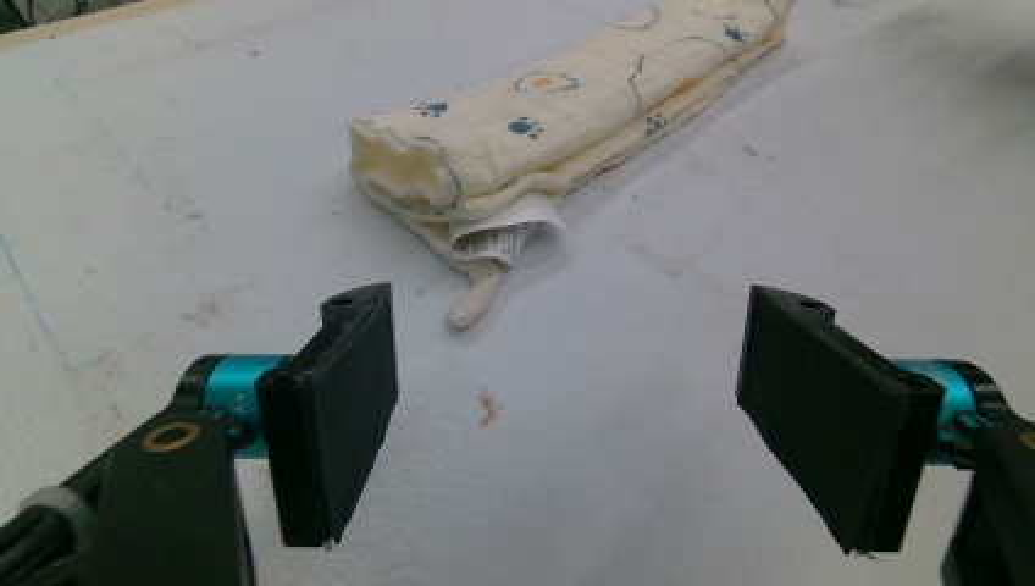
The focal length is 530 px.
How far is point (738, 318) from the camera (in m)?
0.194
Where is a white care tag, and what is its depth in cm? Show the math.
Position in the image: (489, 238)
Edge pixels: (456, 253), (557, 215)
Apparent size = √((557 - 456)² + (253 - 215)²) = 108 px
Real size ≈ 4.1 cm
Distance from the camera = focal length · real size / apparent size = 530 · 4.1 / 108 = 20.1 cm
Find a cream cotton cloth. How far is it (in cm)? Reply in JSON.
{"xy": [530, 133], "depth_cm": 21.5}
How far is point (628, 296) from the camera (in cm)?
19.9
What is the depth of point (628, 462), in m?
0.157
